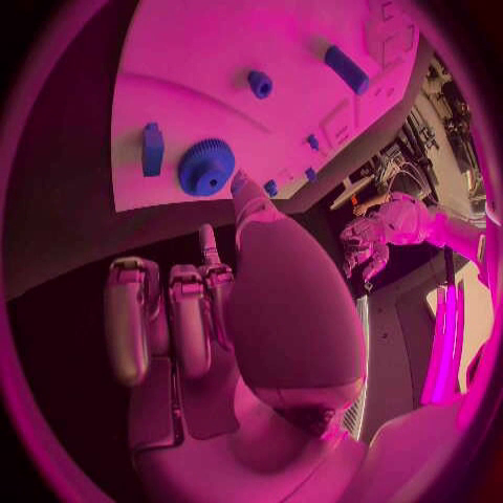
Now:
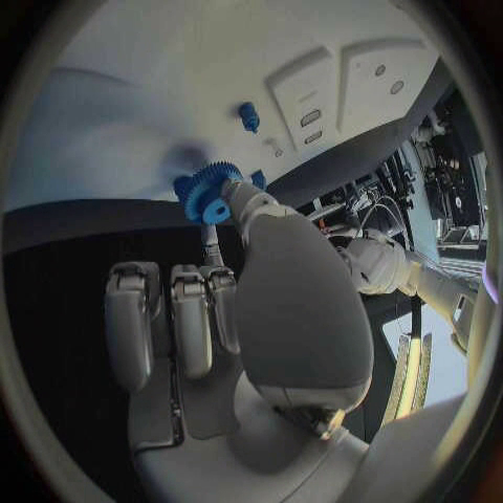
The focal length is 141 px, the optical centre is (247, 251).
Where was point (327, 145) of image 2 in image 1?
[351, 139]
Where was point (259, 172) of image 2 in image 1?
[310, 169]
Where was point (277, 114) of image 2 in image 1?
[323, 135]
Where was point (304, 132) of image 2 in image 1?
[338, 139]
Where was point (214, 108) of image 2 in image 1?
[296, 140]
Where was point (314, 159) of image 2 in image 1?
[344, 150]
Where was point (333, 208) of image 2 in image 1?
[363, 182]
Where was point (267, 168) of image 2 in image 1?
[315, 165]
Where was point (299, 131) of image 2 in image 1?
[335, 140]
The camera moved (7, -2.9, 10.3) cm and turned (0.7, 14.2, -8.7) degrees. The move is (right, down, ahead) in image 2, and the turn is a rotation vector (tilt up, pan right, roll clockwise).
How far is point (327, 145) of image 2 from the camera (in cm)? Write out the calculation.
Same point in image 1: (351, 139)
Lens distortion: too large to triangulate
Depth by eye ≈ 17.8 cm
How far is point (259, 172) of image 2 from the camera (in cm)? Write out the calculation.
Same point in image 1: (310, 169)
Lens distortion: too large to triangulate
Depth by eye ≈ 19.9 cm
